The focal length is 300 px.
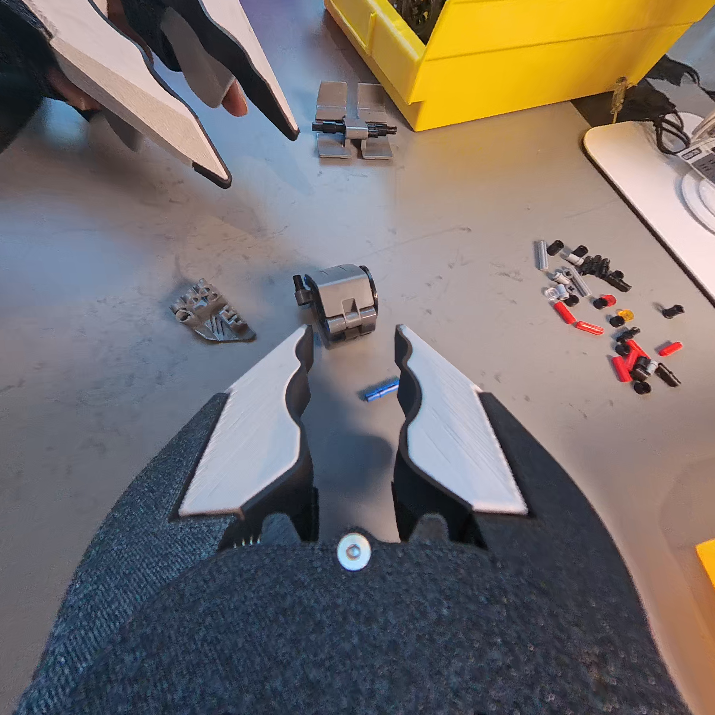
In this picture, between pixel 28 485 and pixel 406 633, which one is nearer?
pixel 406 633

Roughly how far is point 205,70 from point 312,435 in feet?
0.655

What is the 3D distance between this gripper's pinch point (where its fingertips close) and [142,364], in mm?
112

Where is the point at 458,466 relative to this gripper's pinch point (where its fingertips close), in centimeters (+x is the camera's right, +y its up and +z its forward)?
(2.4, -4.0, -8.2)

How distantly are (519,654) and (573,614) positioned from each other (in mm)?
11

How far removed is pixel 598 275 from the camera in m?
0.211

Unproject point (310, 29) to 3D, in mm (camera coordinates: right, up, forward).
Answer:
(-43, 304, 278)

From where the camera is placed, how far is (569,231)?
225 mm

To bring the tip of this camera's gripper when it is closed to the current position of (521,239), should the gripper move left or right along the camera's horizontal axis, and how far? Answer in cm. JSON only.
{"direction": "right", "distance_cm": 11.8}

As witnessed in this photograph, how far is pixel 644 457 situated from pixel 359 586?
20.2cm

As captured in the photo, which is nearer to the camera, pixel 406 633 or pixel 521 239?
pixel 406 633

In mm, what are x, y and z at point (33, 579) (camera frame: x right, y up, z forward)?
(-129, -88, 119)

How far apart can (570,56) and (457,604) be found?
36.8cm

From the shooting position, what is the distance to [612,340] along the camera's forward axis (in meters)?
0.194

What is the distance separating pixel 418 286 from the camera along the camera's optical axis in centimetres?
19.2

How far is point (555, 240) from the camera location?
0.723 feet

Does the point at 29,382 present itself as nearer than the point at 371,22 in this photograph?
Yes

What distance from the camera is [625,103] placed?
286 mm

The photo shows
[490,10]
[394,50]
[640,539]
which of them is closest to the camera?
[640,539]

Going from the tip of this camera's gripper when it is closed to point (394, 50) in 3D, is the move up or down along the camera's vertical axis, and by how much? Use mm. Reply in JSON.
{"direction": "up", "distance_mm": 195}

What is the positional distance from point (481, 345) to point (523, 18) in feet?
0.694

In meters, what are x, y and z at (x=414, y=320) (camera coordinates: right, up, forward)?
(0.035, 0.022, 0.183)

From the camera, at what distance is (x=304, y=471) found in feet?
0.236

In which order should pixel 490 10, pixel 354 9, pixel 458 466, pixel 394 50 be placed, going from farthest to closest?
pixel 354 9 → pixel 394 50 → pixel 490 10 → pixel 458 466

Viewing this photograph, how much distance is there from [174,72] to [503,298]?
30.8 centimetres

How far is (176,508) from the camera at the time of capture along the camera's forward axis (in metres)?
0.062

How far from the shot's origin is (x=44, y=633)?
11.4cm
